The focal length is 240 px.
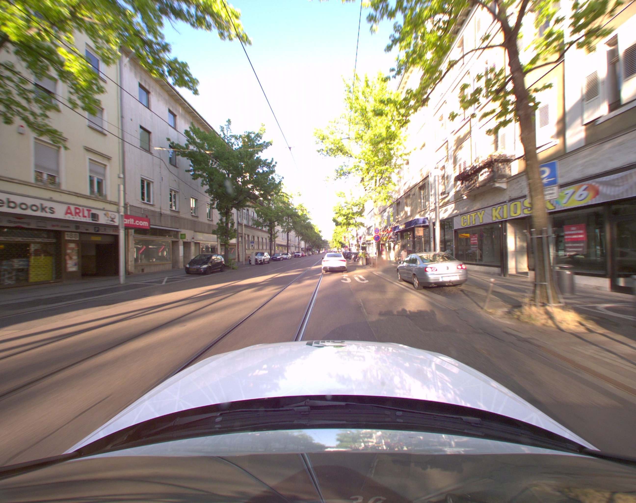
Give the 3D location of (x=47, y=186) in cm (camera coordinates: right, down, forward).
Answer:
(-1426, -327, 1236)

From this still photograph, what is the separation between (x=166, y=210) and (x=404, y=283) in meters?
20.9

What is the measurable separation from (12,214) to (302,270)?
1512 centimetres

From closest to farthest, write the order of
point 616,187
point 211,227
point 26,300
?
point 616,187
point 26,300
point 211,227

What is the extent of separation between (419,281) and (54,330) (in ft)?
35.1

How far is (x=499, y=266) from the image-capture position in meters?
11.8

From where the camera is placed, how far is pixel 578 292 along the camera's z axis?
23.1 ft

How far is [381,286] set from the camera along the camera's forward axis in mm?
10219

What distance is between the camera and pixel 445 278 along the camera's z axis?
862 centimetres

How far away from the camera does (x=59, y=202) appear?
12777mm

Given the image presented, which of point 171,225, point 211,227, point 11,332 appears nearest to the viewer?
point 11,332

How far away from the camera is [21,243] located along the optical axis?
37.5 feet

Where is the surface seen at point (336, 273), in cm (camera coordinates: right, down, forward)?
(93, 159, 1620)

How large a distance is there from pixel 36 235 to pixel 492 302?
19801 mm

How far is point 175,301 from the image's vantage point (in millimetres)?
8214

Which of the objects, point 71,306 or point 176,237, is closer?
point 71,306

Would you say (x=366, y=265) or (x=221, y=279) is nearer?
(x=221, y=279)

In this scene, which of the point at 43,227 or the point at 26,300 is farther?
the point at 43,227

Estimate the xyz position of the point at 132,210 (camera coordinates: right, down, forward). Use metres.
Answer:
(-13.94, -2.90, 17.50)

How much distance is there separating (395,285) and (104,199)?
61.3 feet

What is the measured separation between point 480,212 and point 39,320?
1785 centimetres

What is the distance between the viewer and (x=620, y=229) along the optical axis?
37.7 ft

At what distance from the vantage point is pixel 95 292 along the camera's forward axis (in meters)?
10.8
